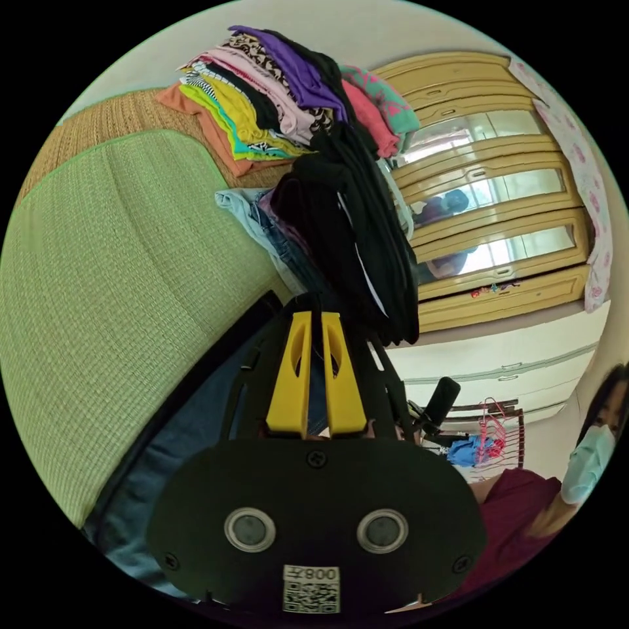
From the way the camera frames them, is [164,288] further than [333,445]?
Yes

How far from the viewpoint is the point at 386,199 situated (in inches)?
11.17

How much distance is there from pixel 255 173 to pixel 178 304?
49.0 cm

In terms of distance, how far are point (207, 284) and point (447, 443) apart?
4284 millimetres

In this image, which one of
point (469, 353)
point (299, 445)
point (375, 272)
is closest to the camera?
point (299, 445)

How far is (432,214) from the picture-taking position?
990mm

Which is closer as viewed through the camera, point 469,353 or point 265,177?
point 265,177

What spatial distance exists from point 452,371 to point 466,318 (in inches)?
34.57

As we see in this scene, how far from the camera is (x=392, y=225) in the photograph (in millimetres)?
309

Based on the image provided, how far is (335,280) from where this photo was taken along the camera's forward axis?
43.1cm

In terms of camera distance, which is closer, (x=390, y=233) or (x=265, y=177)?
(x=390, y=233)

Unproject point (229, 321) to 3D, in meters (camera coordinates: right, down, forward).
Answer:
(-0.189, 0.003, 0.370)

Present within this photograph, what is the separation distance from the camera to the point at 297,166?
26.5cm

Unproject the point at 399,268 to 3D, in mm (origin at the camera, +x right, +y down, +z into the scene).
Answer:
(171, -108, 354)

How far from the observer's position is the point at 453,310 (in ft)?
4.294

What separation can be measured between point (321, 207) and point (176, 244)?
1.000 ft

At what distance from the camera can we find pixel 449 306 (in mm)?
1281

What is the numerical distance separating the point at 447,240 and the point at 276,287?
46.68 inches

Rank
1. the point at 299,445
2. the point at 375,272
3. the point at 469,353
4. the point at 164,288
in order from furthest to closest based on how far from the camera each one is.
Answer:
1. the point at 469,353
2. the point at 375,272
3. the point at 164,288
4. the point at 299,445

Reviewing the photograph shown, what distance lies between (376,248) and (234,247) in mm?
323

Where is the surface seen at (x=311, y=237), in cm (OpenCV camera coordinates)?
(-1.2, -17.4, 36.8)

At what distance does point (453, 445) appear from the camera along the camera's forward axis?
2363mm

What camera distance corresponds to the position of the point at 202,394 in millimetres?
299
